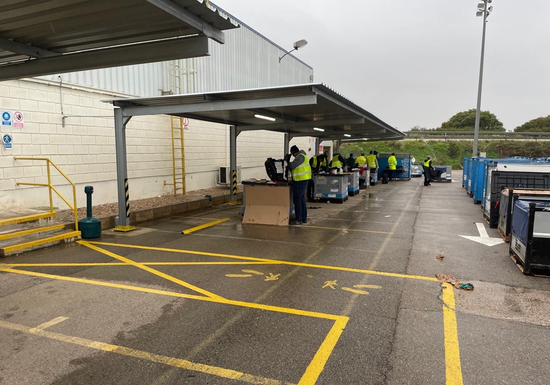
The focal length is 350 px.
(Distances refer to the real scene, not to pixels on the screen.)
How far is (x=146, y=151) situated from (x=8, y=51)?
7492 millimetres

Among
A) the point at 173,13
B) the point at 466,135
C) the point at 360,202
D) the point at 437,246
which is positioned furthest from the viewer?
the point at 466,135

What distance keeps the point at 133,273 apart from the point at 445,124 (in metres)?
66.8

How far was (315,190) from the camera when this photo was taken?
15.0 meters

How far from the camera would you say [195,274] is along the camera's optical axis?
588cm

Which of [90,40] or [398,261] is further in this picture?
[398,261]

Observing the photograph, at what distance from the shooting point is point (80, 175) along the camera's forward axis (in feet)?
34.5

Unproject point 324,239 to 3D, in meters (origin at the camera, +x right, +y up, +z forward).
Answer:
(1.18, -1.13, 8.32)

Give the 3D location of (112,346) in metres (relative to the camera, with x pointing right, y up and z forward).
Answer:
(-1.70, -1.62, 3.69)

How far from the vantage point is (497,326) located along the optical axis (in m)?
4.11

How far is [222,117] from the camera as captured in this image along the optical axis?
11984 mm

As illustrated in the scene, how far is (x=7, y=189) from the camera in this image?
8.65 metres

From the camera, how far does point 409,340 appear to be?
12.4ft

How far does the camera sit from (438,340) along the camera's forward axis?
3771 millimetres

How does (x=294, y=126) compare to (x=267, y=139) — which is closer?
(x=294, y=126)

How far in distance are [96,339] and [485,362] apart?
13.2ft

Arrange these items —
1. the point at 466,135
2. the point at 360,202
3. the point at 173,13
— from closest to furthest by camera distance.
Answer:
1. the point at 173,13
2. the point at 360,202
3. the point at 466,135

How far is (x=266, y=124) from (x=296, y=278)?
8.44 meters

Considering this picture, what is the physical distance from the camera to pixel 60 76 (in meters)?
9.67

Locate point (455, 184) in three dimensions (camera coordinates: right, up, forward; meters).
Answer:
(12.13, 0.54, 23.53)

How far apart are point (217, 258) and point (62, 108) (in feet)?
22.4

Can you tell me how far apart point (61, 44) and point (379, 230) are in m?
7.94

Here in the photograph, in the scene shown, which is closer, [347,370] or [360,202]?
[347,370]
